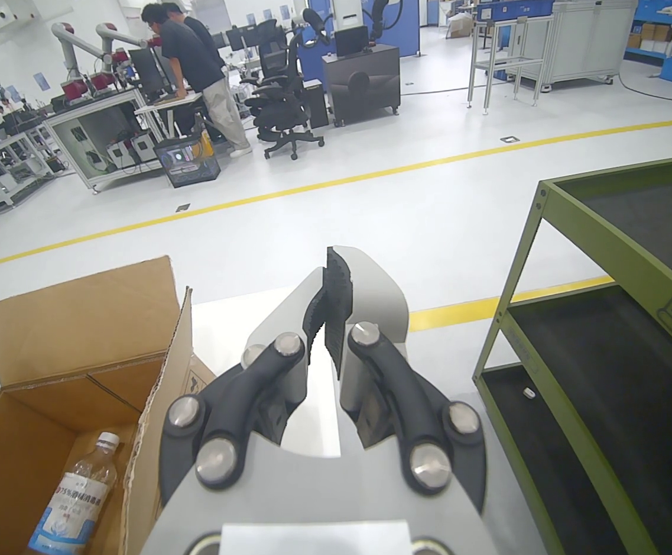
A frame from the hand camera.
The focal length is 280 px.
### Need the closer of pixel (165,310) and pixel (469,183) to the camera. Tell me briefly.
Looking at pixel (165,310) and pixel (469,183), what sits nearer the lens is pixel (165,310).

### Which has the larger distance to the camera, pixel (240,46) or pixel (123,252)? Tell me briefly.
Seen from the camera, of pixel (240,46) and pixel (123,252) the further one is pixel (240,46).

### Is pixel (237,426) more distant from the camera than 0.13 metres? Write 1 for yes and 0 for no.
0

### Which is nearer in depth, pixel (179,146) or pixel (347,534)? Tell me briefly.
Of pixel (179,146) and pixel (347,534), the lower depth value goes to pixel (347,534).

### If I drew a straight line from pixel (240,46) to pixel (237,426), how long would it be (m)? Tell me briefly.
Between pixel (240,46) and pixel (237,426), the distance is 5.39 metres.

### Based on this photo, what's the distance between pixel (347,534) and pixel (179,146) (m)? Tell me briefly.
Pixel (179,146) lies at a distance from pixel (347,534) of about 3.23 metres.

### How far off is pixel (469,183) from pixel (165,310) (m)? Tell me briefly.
The 3D distance between pixel (165,310) and pixel (469,183) comes to 2.05 metres.

